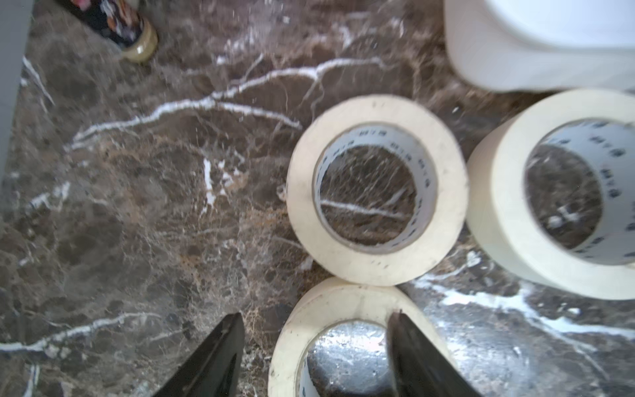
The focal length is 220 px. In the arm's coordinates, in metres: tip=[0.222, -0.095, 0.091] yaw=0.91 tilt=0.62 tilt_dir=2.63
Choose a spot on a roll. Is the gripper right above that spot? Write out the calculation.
Roll: at (387, 121)
Spot straight below the gripper: (323, 293)
Error right in the picture ~ 0.044 m
Error up in the picture ~ 0.104 m
Picture right, in the arm's axes = (cos(yaw), sin(yaw)) = (cos(0.91), sin(0.91)) = (0.614, 0.790)
Picture up, in the arm's axes = (-sin(yaw), cos(yaw)) = (-0.790, 0.614)
Move = error right * picture right + error up * picture up = 0.044 * (0.614, 0.790) + 0.104 * (-0.790, 0.614) = (-0.055, 0.099) m
Target = tip + move = (0.222, -0.095) + (-0.055, 0.099) = (0.167, 0.004) m
Distance to move = sqrt((-0.055)**2 + 0.099**2) = 0.113 m
Lined up (within 0.02 m)? 0.113 >= 0.02, so no
